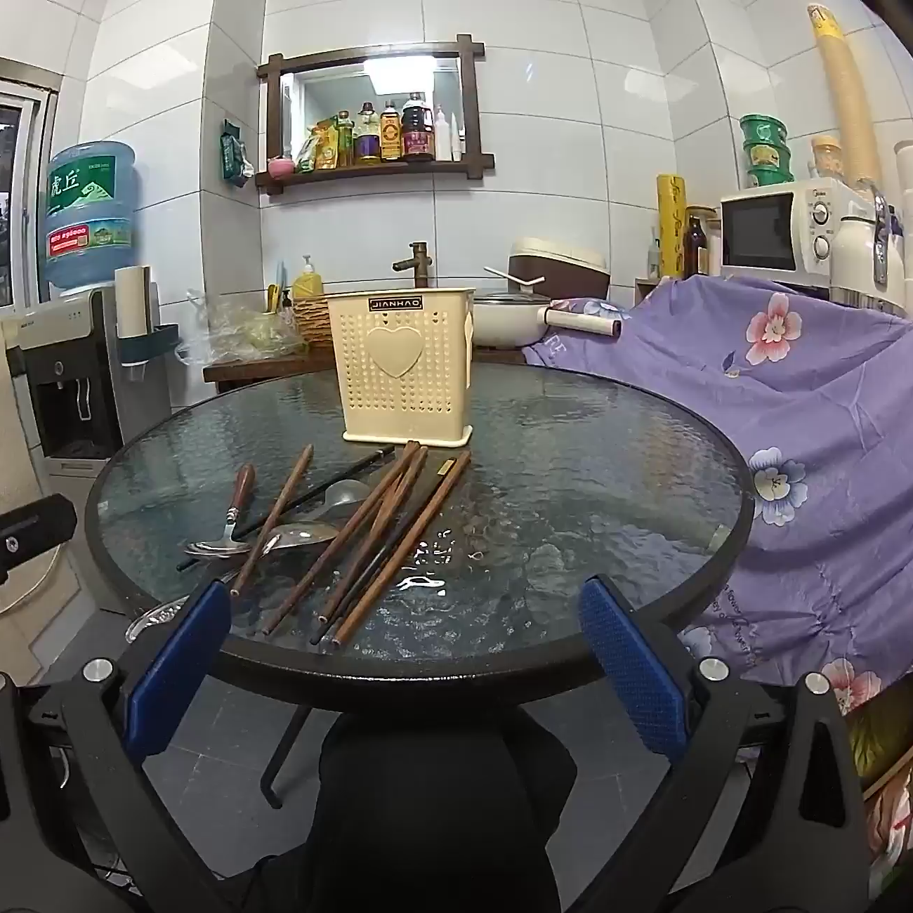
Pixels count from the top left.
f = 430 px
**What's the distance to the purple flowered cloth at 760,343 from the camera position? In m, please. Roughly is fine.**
0.63 m

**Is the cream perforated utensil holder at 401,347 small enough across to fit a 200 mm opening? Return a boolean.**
true

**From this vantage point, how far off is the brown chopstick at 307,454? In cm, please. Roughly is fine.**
42 cm

